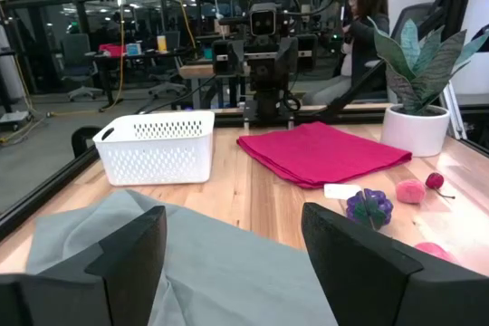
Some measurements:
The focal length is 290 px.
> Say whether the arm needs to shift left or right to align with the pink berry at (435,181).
right
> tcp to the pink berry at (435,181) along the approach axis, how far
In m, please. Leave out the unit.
0.287
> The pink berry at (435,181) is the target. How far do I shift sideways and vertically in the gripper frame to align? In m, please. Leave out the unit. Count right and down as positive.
[0.316, 0.107]
